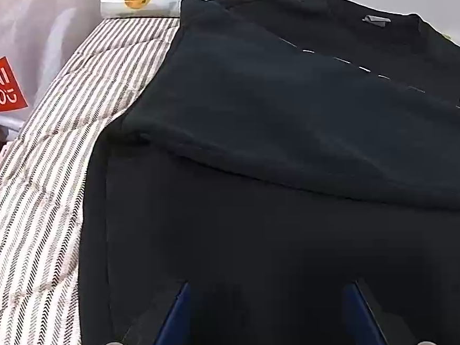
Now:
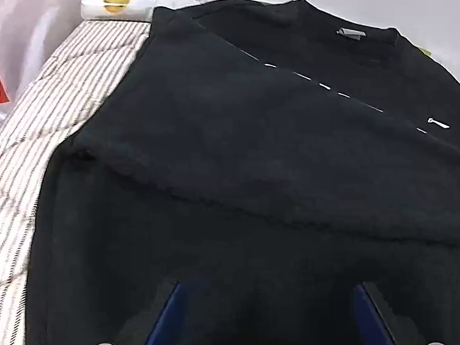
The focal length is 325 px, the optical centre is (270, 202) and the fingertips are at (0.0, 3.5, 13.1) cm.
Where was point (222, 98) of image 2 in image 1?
[271, 80]
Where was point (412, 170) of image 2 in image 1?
out of view
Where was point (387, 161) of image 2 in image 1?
[438, 137]
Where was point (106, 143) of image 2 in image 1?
[160, 124]
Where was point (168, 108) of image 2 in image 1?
[220, 90]
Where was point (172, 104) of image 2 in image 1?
[223, 86]
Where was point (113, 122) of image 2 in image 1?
[164, 104]
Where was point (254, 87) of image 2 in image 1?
[298, 70]
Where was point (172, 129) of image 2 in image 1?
[229, 109]
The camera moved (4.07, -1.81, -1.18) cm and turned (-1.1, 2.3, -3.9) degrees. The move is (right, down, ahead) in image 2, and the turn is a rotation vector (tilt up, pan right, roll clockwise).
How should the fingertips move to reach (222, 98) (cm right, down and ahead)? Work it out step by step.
Same point in image 1: (271, 80)
Lens distortion: too large to triangulate
Depth ~ 28.2 cm
Right of the camera ~ -4.4 cm
Down from the camera ~ -9.4 cm
From the fingertips = (right, down, depth) - fingertips = (-4.4, -9.4, 28.2) - (0.0, 3.5, 13.1) = (-4.4, -12.9, 15.1) cm
Between the fingers? no
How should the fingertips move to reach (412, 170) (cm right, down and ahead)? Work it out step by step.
Same point in image 1: out of view, so can't triangulate
Depth ~ 30.3 cm
Right of the camera ~ 14.3 cm
Down from the camera ~ -3.3 cm
From the fingertips = (right, down, depth) - fingertips = (14.3, -3.3, 30.3) - (0.0, 3.5, 13.1) = (14.3, -6.8, 17.2) cm
Between the fingers? no
